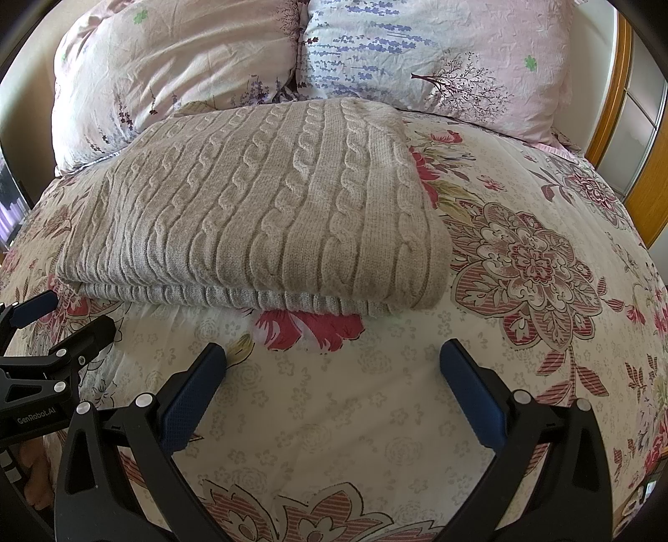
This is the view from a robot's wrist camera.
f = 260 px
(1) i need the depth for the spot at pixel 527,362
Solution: About 3.9 inches.
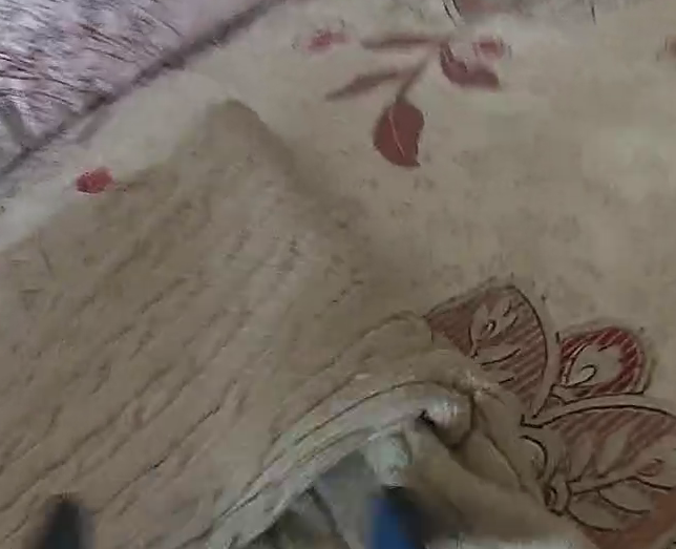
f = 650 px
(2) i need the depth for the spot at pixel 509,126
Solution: About 8.4 inches.
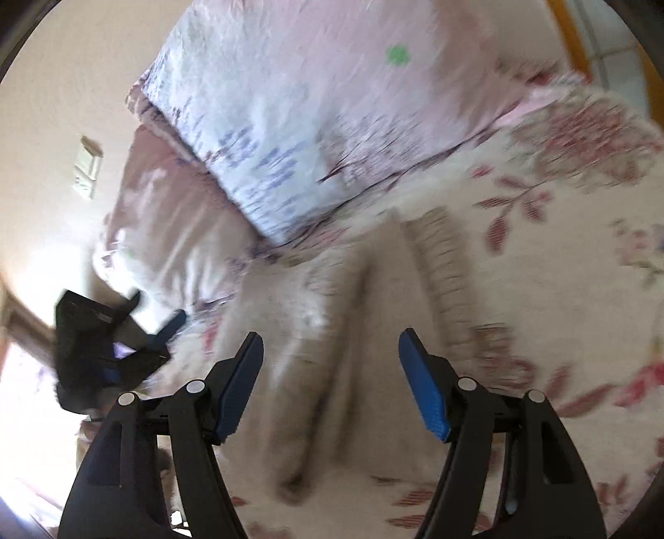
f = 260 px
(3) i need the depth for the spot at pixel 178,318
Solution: About 8.5 inches.
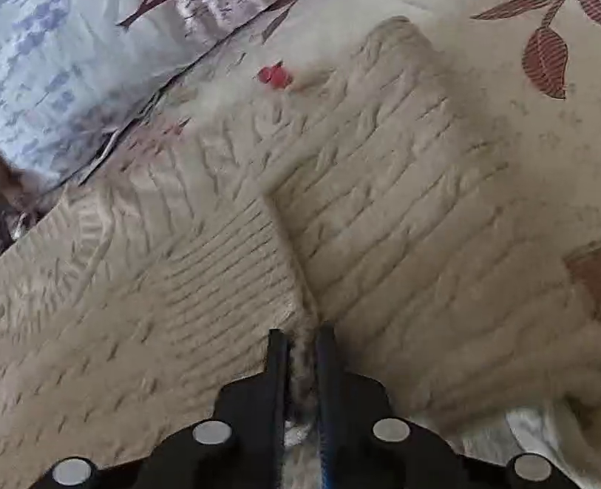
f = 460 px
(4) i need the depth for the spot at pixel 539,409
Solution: About 3.5 inches.
